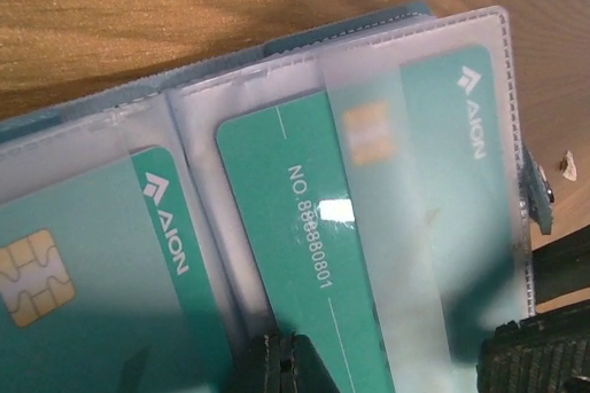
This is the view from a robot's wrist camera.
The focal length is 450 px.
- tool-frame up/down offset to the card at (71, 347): 2.3 centimeters up
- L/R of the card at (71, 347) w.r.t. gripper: left
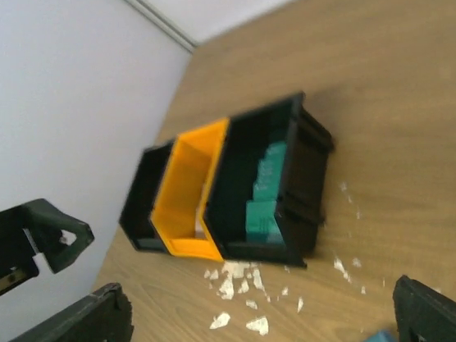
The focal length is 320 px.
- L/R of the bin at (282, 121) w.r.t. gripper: right
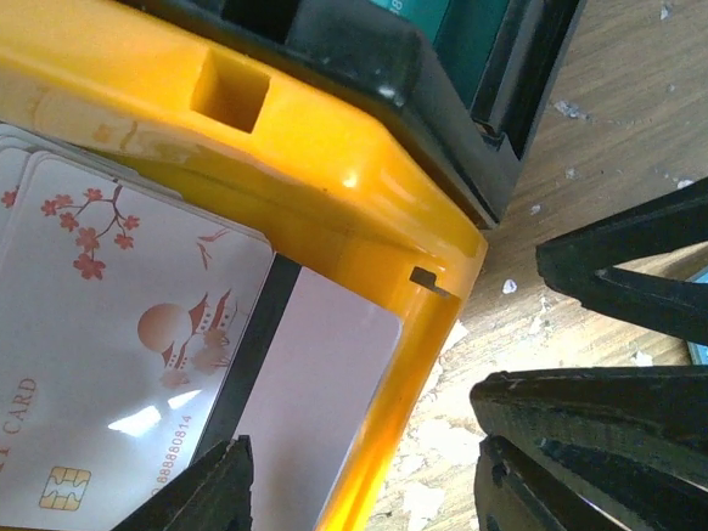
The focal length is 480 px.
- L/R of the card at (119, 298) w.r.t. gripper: left
